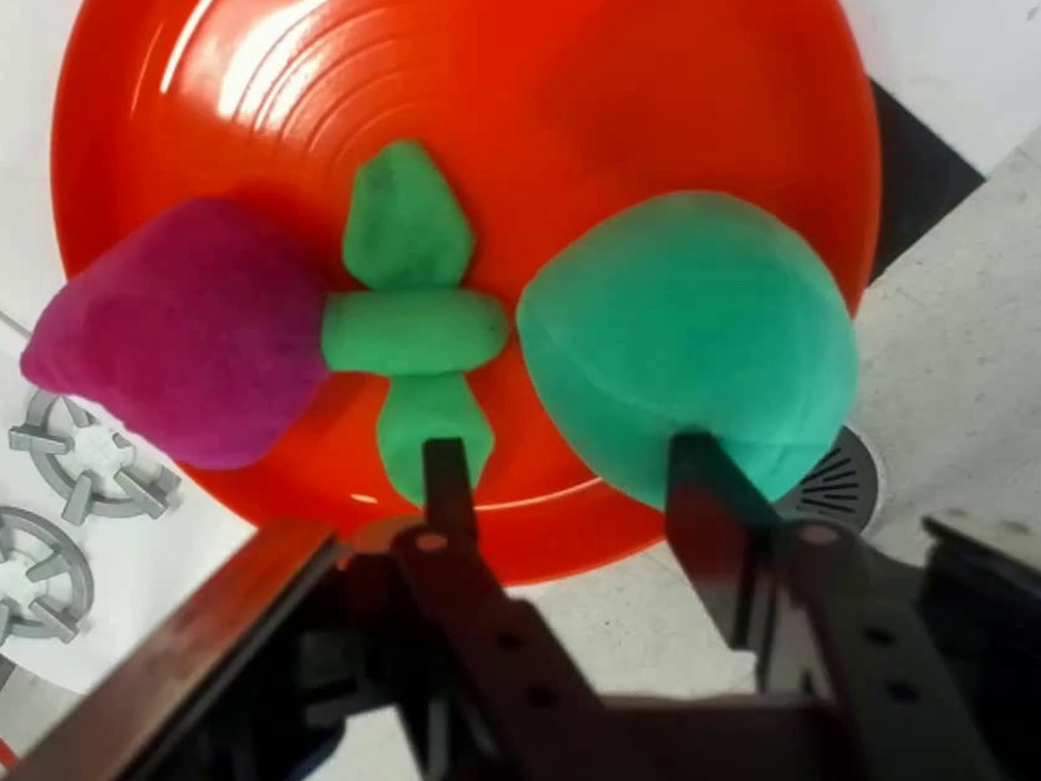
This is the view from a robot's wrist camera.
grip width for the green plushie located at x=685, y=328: 58 millimeters
